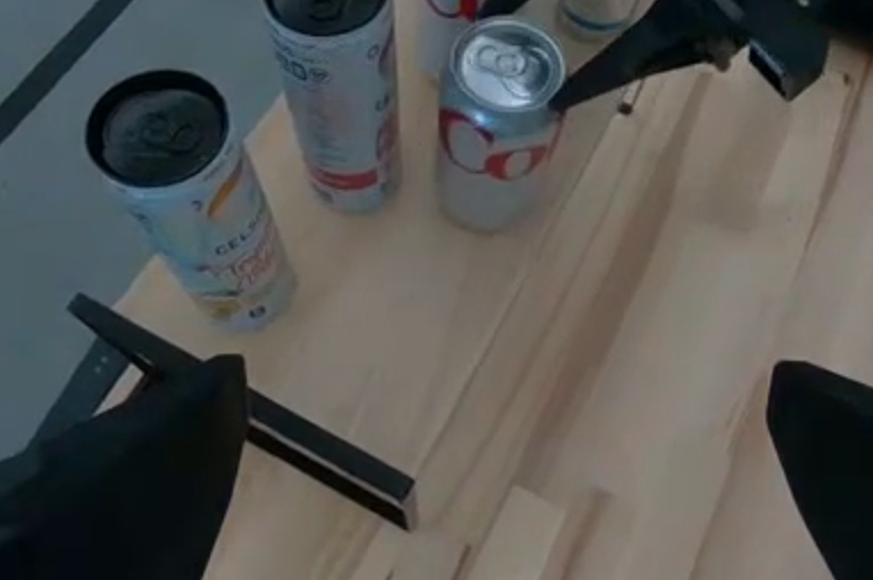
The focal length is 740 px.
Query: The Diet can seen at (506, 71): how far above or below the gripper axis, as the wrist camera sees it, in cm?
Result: A correction of 2.6 cm up.
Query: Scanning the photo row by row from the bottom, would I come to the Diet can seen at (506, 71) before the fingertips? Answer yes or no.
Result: No.
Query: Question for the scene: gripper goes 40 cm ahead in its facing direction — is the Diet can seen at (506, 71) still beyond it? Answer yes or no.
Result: No.
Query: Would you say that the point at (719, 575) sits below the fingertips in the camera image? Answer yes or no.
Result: Yes.
